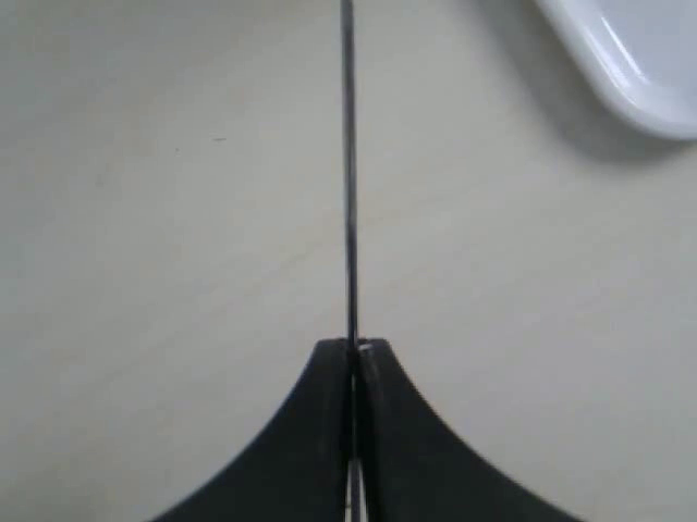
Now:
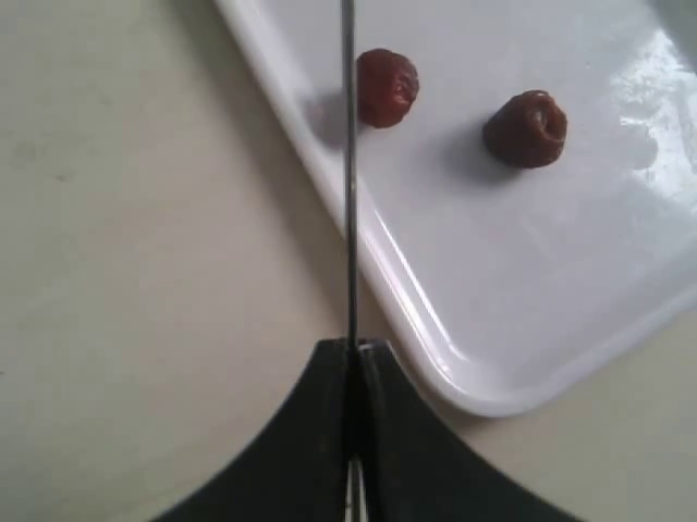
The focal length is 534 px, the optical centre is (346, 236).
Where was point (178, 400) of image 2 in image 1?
[367, 152]
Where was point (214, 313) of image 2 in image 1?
[390, 75]
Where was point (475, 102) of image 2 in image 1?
out of view
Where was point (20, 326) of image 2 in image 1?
[234, 100]
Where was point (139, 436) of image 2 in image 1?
[339, 183]
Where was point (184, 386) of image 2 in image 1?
[371, 140]
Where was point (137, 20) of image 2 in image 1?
out of view
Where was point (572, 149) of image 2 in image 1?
out of view
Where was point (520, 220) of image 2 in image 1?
out of view
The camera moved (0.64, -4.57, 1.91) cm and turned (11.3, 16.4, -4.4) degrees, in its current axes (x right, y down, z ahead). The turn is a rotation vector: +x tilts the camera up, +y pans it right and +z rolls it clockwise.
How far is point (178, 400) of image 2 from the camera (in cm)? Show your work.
In image 1: (367, 152)
Lens distortion: small
With the camera's turn undone = (367, 152) rotated by (-11.3, -16.4, 4.4) degrees = (214, 254)
Disparity in y = 254 - 400 = -146 px
Pixels from centre = 254 - 236 = 18 px
Depth = (focal length · move down - pixels from centre · move ahead) / disparity = (534 · (-4.57) - 18 · 1.91) / (-146) = (-2440.38 - 34.38) / (-146) = -2474.76 / (-146) = 17.0 cm
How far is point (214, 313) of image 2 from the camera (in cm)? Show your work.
In image 1: (390, 75)
Lens distortion: small
With the camera's turn undone = (390, 75) rotated by (-11.3, -16.4, 4.4) degrees = (245, 182)
Disparity in y = 182 - 313 = -131 px
Pixels from centre = 182 - 236 = -54 px
Depth = (focal length · move down - pixels from centre · move ahead) / disparity = (534 · (-4.57) - (-54) · 1.91) / (-131) = (-2440.38 - (-103.14)) / (-131) = -2337.24 / (-131) = 17.8 cm
